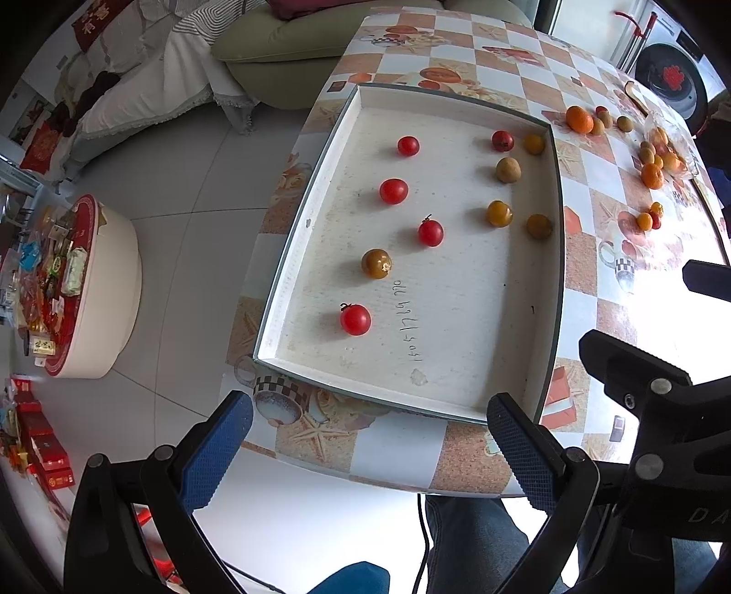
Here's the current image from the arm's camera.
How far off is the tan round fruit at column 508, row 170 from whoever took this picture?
about 202 mm
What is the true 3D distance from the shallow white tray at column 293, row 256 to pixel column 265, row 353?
about 77 mm
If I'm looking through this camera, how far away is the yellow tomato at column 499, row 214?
about 198 mm
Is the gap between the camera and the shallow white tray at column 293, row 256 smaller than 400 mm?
yes
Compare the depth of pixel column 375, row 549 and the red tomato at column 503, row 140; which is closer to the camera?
the red tomato at column 503, row 140
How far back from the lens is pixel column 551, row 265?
about 191 mm
